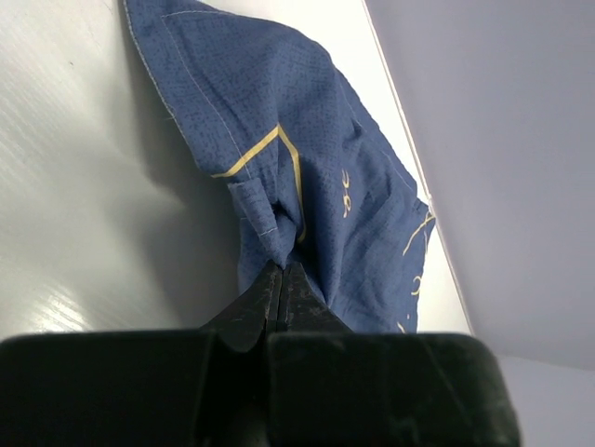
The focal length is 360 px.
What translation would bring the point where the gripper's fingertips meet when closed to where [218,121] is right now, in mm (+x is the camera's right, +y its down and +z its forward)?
(-34, -68, 26)

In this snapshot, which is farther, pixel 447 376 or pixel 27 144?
pixel 27 144

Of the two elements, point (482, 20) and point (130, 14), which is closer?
point (130, 14)

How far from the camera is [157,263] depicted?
0.677 ft

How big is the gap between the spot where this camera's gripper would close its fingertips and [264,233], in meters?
0.018

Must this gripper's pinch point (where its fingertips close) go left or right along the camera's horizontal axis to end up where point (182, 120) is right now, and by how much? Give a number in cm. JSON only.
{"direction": "left", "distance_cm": 4.9}

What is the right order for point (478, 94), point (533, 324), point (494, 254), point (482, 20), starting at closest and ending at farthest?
1. point (482, 20)
2. point (478, 94)
3. point (494, 254)
4. point (533, 324)

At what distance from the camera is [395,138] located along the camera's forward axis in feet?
1.695

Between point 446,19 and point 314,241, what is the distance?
0.379 m

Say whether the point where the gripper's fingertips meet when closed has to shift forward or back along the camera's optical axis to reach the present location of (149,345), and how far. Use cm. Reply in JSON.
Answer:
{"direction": "back", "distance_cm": 11.6}

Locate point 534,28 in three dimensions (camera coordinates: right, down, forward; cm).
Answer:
(26.0, -22.2, 39.9)

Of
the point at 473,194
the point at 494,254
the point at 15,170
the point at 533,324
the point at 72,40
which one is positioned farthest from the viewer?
the point at 533,324

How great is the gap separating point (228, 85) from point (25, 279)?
12.9 centimetres

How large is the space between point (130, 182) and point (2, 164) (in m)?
0.056

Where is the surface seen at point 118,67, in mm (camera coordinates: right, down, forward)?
(-97, -86, 192)

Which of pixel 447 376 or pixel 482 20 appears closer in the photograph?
pixel 447 376

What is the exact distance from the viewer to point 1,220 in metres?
0.149

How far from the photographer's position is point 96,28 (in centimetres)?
18.3

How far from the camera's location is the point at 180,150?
0.729ft

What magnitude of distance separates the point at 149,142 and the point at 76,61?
5.0cm

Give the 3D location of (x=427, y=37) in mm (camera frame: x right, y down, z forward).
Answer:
(158, -238, 450)

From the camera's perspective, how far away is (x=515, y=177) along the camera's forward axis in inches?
21.40

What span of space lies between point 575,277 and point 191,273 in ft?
2.290

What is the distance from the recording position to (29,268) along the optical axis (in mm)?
156

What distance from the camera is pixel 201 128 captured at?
0.170m

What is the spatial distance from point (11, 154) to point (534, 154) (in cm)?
57.7

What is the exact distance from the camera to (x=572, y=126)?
458 millimetres
